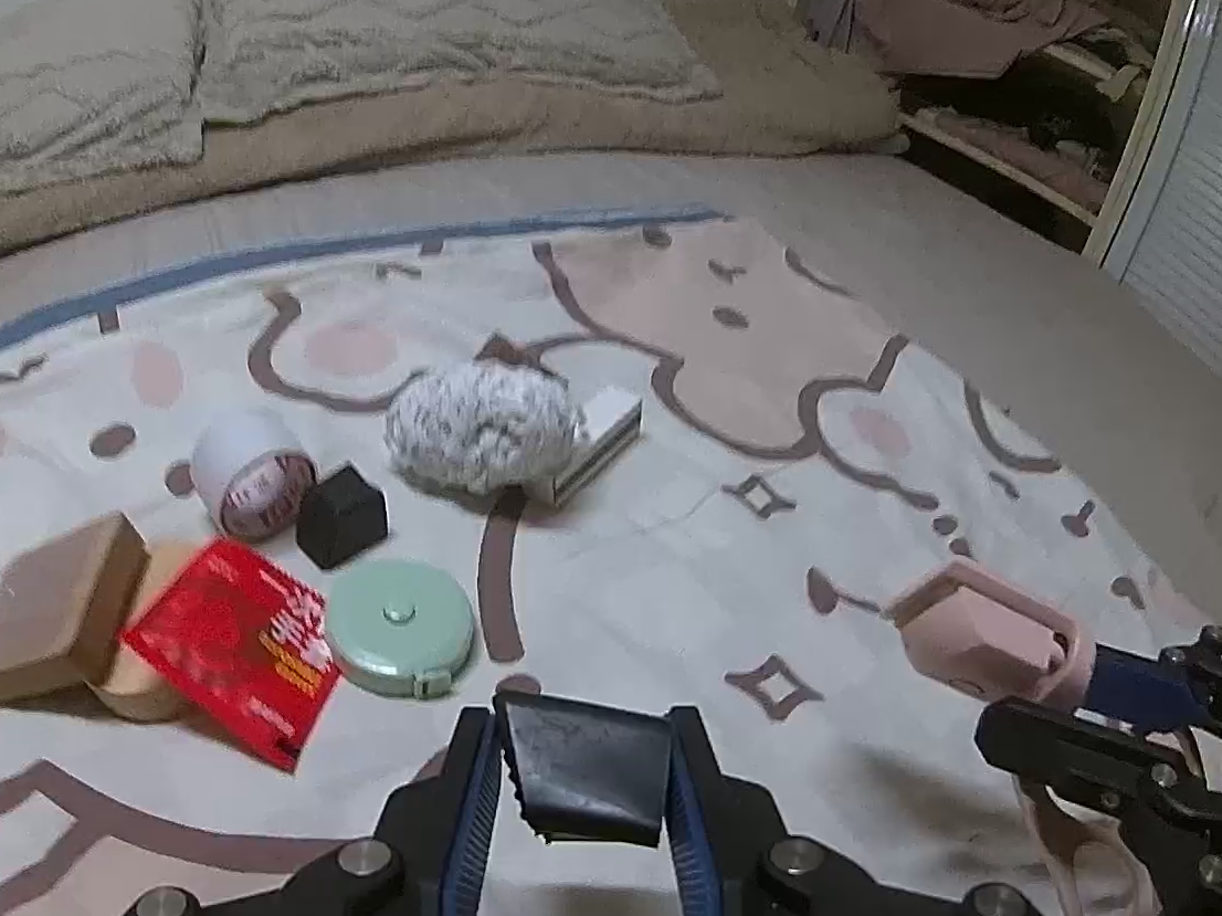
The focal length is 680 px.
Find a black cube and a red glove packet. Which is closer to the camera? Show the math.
Black cube: pixel (344, 515), depth ≈ 22.8 cm
Red glove packet: pixel (233, 630), depth ≈ 18.8 cm
Comparison: 18.8 < 22.8
Closer: red glove packet
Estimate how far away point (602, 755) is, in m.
0.105
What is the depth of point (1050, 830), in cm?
12.8
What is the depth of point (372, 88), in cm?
58.0
